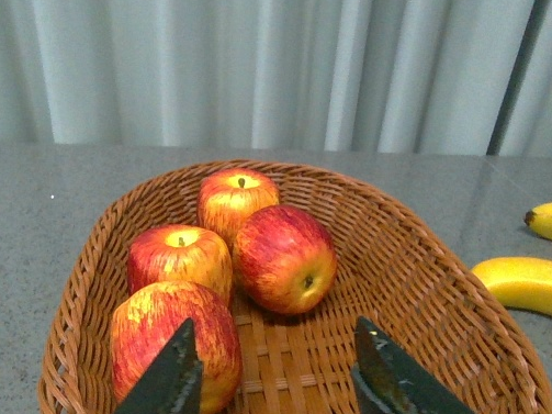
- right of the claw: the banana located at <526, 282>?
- yes
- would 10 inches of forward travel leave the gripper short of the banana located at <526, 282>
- no
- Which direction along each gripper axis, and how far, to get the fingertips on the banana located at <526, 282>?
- 8.6 inches right, 5.0 inches down, 7.3 inches forward
